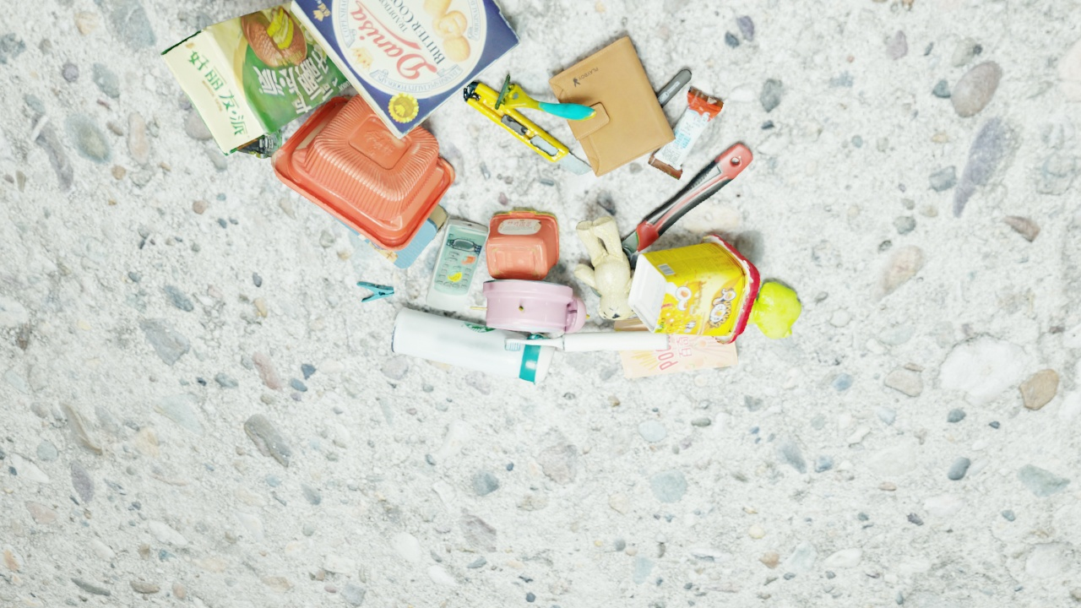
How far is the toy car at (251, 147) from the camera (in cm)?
100.9
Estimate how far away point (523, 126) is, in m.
0.947
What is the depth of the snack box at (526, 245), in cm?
99.8
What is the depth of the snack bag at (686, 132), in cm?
91.9
